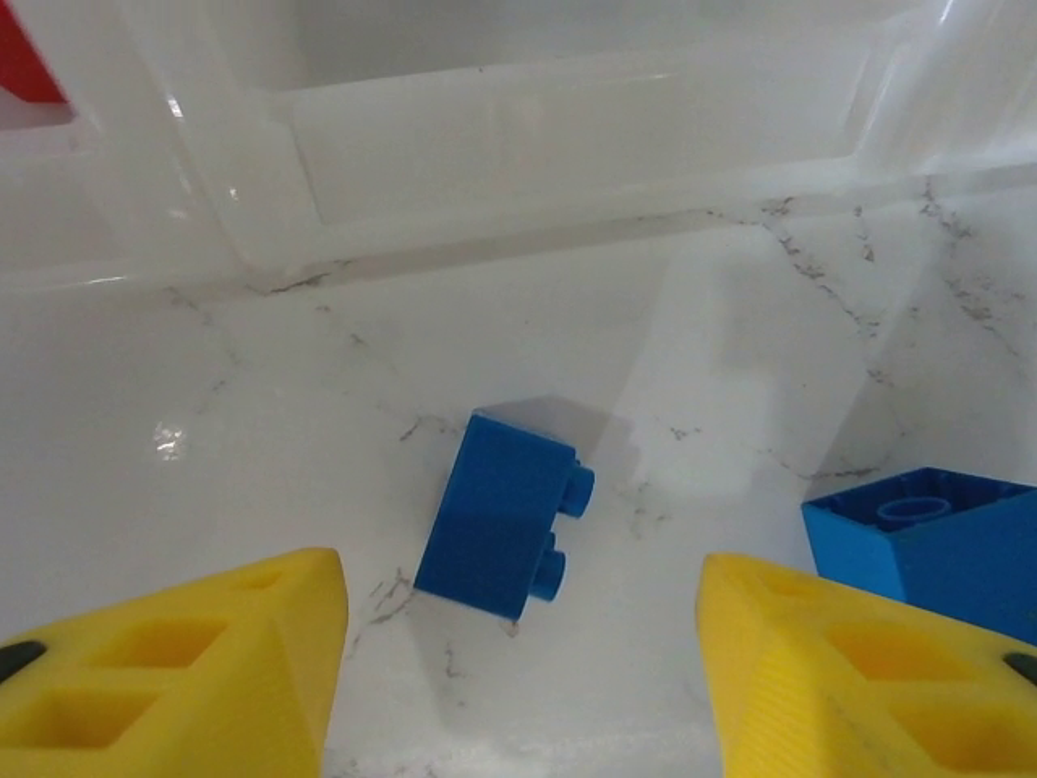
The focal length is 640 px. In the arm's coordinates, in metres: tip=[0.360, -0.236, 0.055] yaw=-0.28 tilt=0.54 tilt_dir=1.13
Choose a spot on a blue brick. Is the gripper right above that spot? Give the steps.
Blue brick: at (503, 514)
Where the gripper would land: (516, 562)
Gap right in the picture ≈ -0.002 m
Gap up in the picture ≈ 0.008 m
Picture right, in the arm's axes = (cos(yaw), sin(yaw)) = (cos(-0.28), sin(-0.28)) = (0.961, -0.276)
Picture up, in the arm's axes = (-sin(yaw), cos(yaw)) = (0.276, 0.961)
Move = gap right × picture right + gap up × picture up = -0.002 × (0.961, -0.276) + 0.008 × (0.276, 0.961) = (0.000, 0.008) m
Goal = tip + move = (0.360, -0.236) + (0.000, 0.008) = (0.360, -0.228) m
Length of the move = √(0.000² + 0.008²) = 0.008 m
Lined up (within 0.02 m)? 0.008 < 0.02, so yes
